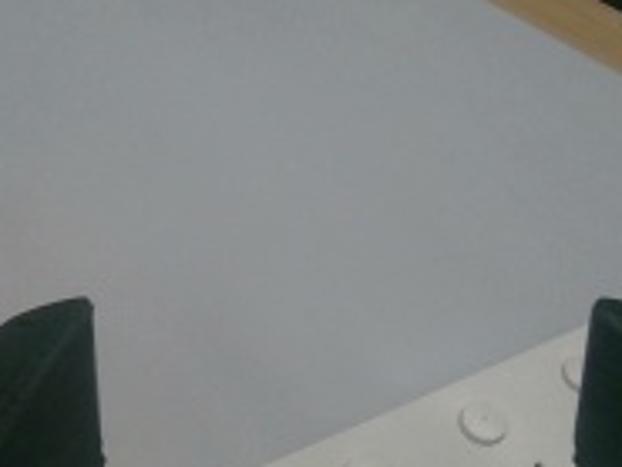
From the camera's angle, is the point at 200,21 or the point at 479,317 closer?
the point at 479,317

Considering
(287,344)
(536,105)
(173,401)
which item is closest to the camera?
(173,401)

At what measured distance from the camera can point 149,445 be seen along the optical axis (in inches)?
9.64

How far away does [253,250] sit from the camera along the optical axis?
316 mm

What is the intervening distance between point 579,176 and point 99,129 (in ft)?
0.786

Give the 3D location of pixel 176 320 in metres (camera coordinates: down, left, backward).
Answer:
(0.035, 0.054, -0.285)

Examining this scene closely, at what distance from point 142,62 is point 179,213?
4.85 inches

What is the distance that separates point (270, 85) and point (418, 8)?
0.128m

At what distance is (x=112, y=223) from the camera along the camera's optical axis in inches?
12.56

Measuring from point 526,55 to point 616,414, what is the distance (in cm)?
38.8

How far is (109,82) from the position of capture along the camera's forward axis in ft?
1.289

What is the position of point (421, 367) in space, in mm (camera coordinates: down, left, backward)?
(52, -42, -281)

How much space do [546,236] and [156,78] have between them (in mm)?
216

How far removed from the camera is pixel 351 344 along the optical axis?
0.286 m

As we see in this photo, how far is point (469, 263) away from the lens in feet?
1.063

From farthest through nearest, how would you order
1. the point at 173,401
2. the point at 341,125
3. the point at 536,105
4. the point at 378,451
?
the point at 536,105, the point at 341,125, the point at 173,401, the point at 378,451

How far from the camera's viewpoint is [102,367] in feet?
0.870

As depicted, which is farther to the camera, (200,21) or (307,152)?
(200,21)

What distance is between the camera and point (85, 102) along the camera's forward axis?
14.89 inches

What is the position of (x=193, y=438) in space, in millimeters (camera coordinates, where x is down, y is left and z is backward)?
(72, 41, -249)

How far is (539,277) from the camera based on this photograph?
0.323 meters

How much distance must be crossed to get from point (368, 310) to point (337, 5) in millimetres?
243

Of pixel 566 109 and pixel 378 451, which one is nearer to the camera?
pixel 378 451
